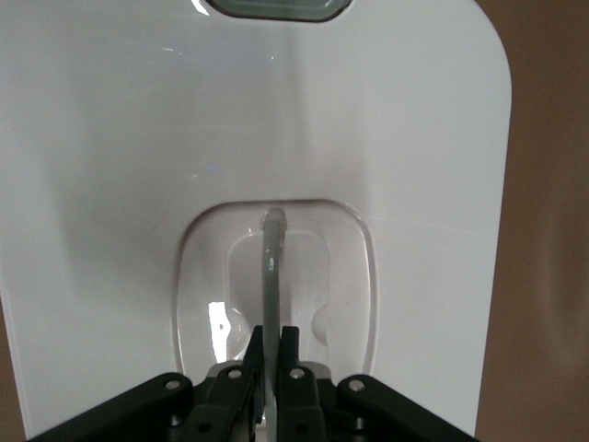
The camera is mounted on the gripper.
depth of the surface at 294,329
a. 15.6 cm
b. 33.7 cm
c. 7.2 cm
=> a. 15.6 cm
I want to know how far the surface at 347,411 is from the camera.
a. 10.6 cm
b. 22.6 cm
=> a. 10.6 cm
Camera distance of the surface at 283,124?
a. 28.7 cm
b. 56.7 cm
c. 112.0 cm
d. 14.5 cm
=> d. 14.5 cm
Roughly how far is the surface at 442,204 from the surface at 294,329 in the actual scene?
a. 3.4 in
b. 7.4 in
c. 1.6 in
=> a. 3.4 in
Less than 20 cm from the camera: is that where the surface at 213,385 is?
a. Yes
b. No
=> a. Yes
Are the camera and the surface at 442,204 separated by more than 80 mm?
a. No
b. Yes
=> b. Yes
